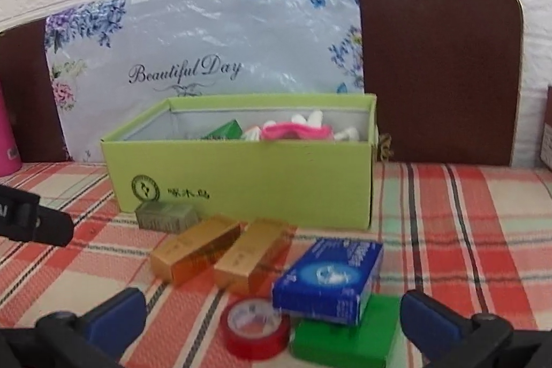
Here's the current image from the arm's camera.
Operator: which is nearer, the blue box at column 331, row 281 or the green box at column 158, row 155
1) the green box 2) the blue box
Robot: 2
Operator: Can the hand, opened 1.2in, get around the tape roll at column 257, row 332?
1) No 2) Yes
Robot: 1
